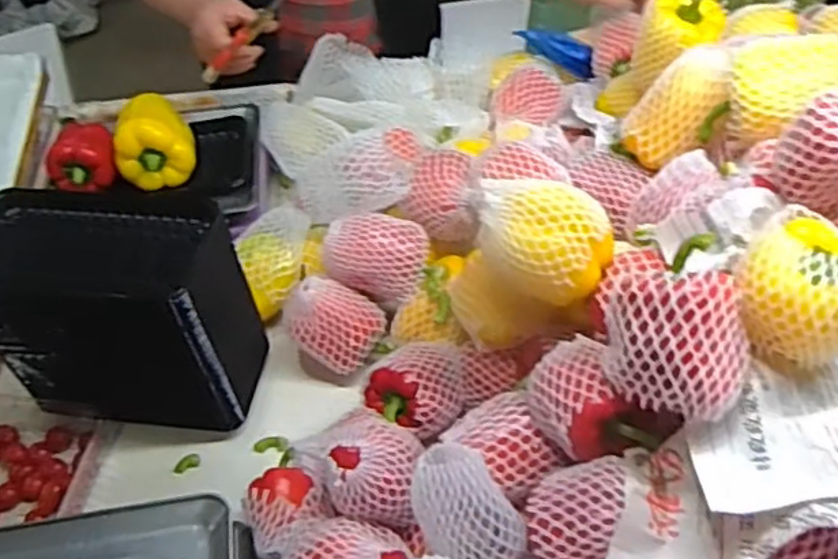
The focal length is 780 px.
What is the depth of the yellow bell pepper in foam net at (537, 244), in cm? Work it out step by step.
Edges: (476, 241), (615, 241)
Physical size ~ 12.2 cm
Size in the image = 615 - 476 = 139 px
Depth = focal length * physical size / size in the image = 780 * 12.2 / 139 = 68.5 cm
